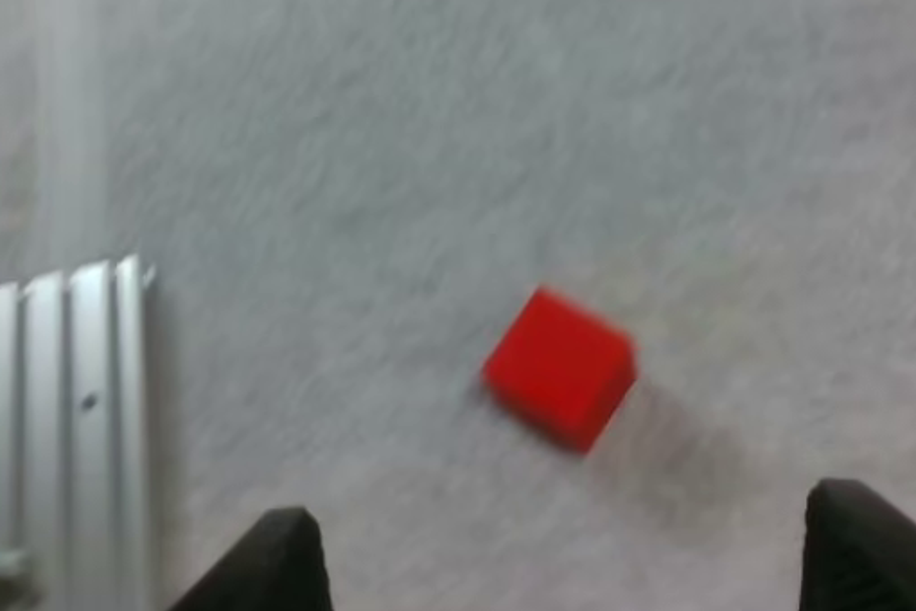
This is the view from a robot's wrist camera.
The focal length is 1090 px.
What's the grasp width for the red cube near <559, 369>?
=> 4.8 centimeters
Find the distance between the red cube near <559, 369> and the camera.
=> 37.3 centimeters
